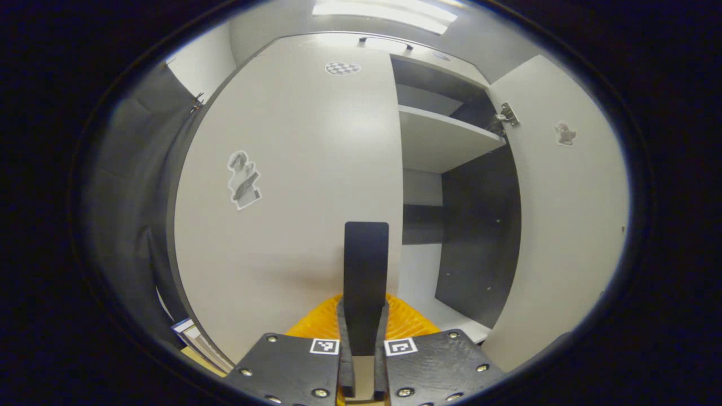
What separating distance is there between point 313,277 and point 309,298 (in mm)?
27

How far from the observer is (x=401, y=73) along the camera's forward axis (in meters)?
0.29

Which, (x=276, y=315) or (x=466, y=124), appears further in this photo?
(x=466, y=124)

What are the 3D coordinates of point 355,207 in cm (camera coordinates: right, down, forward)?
(-0.5, 0.2, 17.0)

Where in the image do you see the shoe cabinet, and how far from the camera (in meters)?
[316, 169], 0.168 meters

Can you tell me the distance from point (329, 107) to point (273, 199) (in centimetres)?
13.1

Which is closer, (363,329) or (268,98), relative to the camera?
(363,329)

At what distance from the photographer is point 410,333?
0.07m

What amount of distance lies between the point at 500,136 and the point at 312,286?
41.6cm

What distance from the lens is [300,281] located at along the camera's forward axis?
153mm

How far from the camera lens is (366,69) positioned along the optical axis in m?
0.20

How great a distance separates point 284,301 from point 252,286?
1.46 inches

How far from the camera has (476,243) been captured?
1.111 feet

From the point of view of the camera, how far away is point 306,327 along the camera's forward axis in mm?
84

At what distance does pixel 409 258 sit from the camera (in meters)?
0.48

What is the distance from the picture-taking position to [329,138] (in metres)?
0.17

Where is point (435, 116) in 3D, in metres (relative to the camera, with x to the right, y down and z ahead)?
(0.119, -0.160, 0.235)

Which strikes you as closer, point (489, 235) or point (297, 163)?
point (297, 163)
